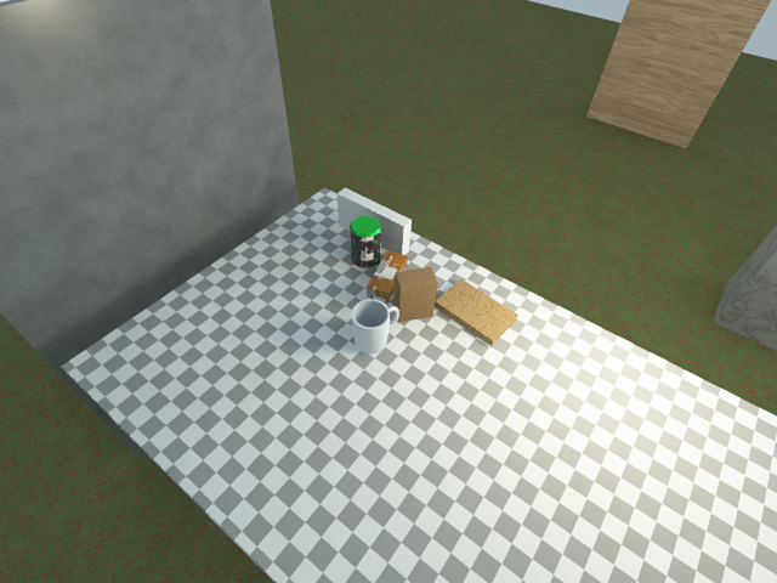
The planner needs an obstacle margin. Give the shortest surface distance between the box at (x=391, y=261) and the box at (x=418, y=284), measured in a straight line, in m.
0.014 metres
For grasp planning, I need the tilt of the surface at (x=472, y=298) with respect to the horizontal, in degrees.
0°
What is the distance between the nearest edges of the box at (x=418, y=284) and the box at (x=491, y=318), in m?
0.012 metres
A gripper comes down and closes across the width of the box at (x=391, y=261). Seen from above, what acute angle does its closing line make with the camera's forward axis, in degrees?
69°
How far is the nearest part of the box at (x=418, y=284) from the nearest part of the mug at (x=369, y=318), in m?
0.013 metres
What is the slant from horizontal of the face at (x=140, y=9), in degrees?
90°
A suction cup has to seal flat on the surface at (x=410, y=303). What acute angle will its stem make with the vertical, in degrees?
90°
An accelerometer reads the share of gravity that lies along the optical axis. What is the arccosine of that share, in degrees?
42°
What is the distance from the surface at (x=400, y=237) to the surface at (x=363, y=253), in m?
0.099 metres
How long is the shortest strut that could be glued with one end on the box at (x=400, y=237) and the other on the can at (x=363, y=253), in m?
0.020 metres
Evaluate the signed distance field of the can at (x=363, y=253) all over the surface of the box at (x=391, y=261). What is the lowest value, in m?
0.014 metres
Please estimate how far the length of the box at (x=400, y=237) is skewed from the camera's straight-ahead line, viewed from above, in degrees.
56°
